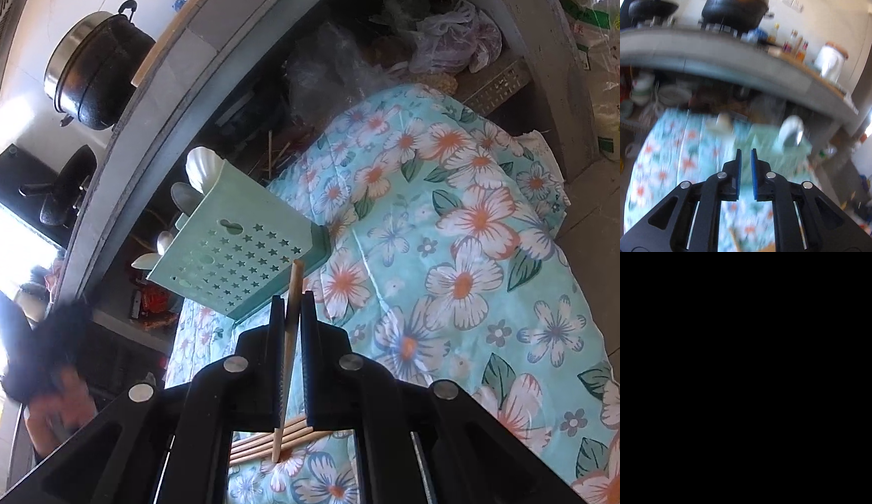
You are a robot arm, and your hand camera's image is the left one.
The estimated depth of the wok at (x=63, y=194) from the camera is 668 mm.
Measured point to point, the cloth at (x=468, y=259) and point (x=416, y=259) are 47 mm apart.
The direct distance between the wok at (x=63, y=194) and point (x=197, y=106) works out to 606 mm.
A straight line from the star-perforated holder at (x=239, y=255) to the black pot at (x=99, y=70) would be 530 mm long.
